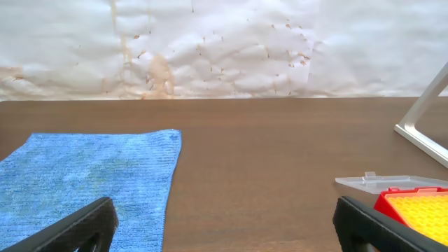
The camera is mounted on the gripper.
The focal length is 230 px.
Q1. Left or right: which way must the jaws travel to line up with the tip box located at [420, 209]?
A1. right

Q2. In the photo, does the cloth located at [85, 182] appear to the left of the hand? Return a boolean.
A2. True

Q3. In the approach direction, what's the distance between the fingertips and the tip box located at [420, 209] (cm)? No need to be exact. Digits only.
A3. 13

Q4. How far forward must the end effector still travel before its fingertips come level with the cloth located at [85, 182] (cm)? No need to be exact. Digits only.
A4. 18

